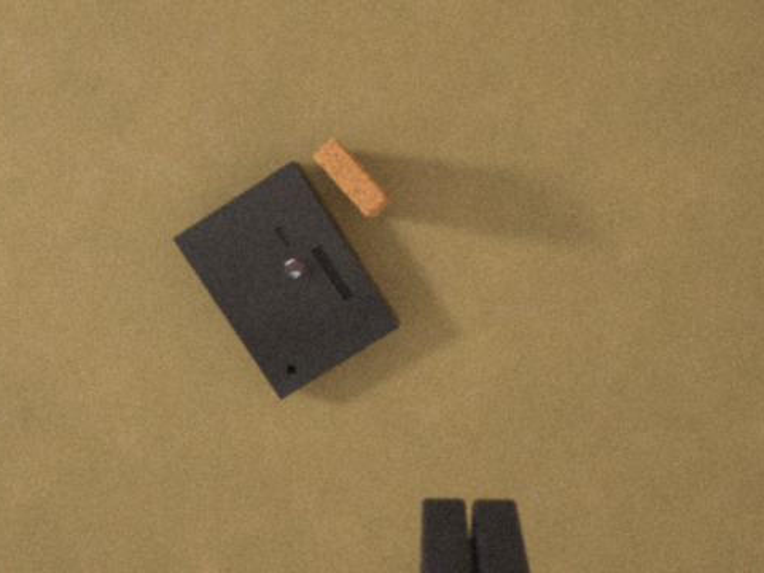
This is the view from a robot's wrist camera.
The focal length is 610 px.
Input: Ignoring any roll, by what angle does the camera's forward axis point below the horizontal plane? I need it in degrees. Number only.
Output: 82
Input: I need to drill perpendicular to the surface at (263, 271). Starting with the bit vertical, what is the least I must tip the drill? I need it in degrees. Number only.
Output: 0
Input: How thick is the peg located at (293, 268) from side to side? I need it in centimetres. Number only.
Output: 1
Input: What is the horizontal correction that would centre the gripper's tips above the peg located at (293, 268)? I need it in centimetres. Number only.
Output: 9
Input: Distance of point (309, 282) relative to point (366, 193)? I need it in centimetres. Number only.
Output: 8
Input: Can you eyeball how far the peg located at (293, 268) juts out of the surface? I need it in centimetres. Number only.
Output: 1
